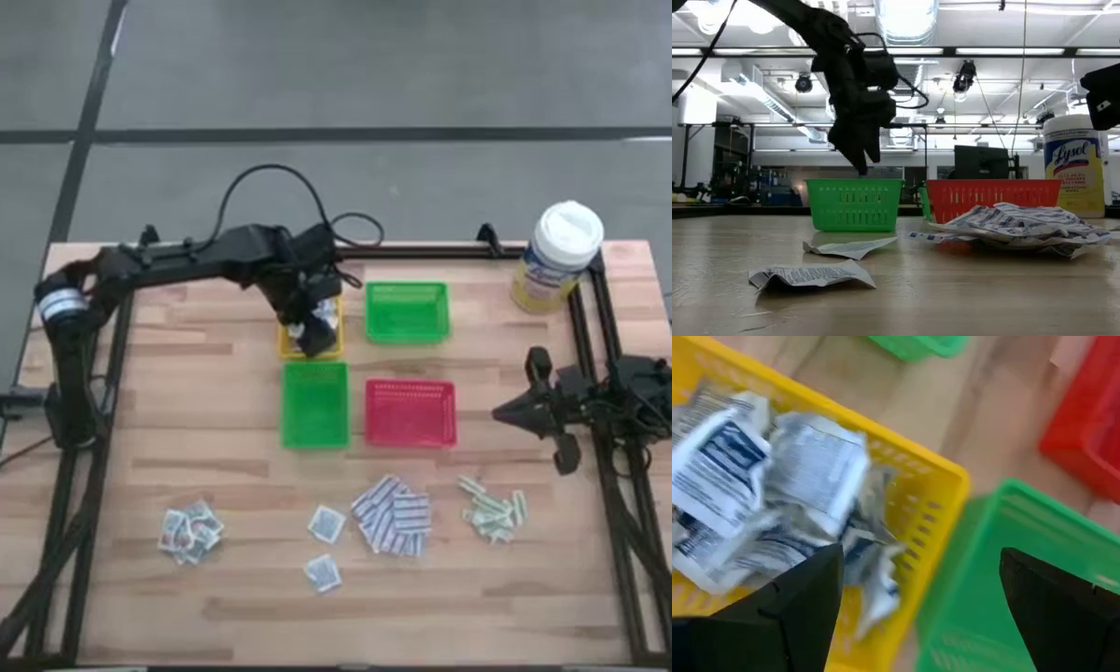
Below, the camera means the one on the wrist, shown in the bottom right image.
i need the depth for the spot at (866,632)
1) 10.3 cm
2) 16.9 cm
2
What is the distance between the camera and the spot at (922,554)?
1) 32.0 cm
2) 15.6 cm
2
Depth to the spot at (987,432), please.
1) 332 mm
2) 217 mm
2
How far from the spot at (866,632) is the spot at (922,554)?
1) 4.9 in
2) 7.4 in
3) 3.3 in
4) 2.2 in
4
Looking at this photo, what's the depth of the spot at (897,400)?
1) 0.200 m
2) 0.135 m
1
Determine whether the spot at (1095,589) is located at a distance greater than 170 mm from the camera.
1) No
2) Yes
1
